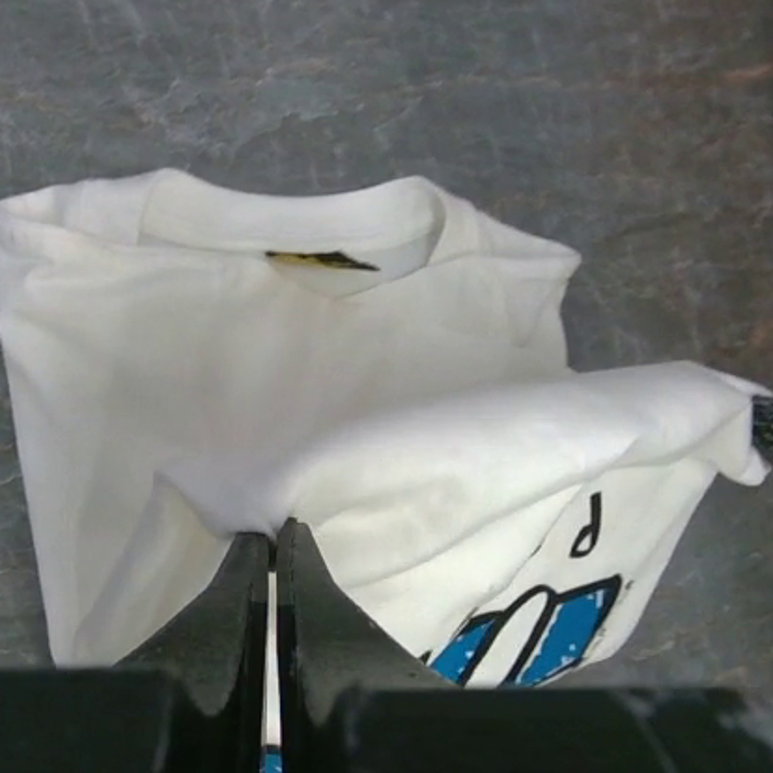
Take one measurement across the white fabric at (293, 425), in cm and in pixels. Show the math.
Real size ≈ 27.0 cm
Opposite edges: (15, 417), (748, 439)
Apparent size = √((748 - 15)² + (439 - 417)²) = 733 px
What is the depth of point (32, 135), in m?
0.288
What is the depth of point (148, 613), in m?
0.260
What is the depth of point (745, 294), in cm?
46.5
